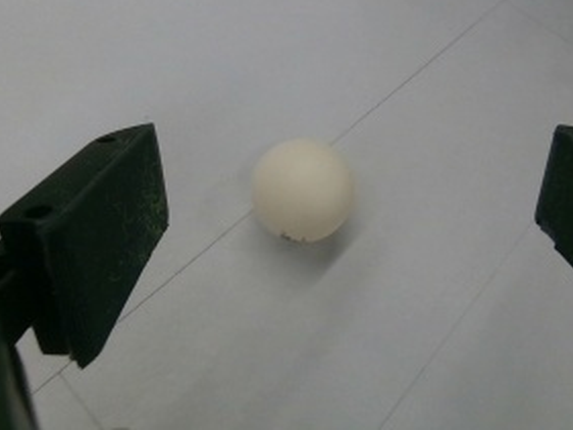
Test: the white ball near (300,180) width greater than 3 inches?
no
